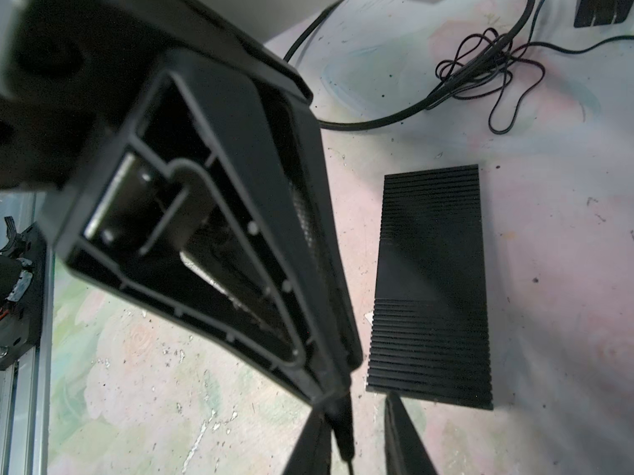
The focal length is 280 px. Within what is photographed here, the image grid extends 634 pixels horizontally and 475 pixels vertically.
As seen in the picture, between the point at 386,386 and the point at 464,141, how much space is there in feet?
0.613

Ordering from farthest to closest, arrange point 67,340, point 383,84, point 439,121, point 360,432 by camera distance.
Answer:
point 67,340, point 383,84, point 439,121, point 360,432

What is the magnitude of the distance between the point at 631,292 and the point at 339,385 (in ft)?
0.597

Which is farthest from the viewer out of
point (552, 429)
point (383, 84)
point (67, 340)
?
point (67, 340)

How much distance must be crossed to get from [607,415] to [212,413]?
0.249 meters

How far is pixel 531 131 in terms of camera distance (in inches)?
7.87

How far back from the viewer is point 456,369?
0.454 ft

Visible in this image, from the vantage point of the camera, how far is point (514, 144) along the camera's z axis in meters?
0.202

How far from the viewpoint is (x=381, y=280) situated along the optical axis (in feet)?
0.583

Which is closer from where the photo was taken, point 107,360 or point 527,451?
point 527,451

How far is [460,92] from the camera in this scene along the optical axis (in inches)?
9.58

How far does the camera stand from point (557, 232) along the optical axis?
0.165m

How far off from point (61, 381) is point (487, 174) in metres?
0.435

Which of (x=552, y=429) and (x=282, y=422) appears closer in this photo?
(x=552, y=429)

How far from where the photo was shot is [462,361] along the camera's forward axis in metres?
0.138

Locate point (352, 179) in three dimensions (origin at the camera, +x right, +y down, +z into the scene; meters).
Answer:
(0.034, -0.049, 0.257)

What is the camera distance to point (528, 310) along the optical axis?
0.509ft

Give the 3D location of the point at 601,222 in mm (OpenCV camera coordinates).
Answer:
(179, -9, 155)

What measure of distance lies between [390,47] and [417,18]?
0.046 meters

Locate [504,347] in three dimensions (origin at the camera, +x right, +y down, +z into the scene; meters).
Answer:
(0.112, 0.062, 0.153)

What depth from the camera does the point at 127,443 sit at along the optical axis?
247 millimetres

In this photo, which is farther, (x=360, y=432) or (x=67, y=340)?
(x=67, y=340)

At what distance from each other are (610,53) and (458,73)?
4.44 inches
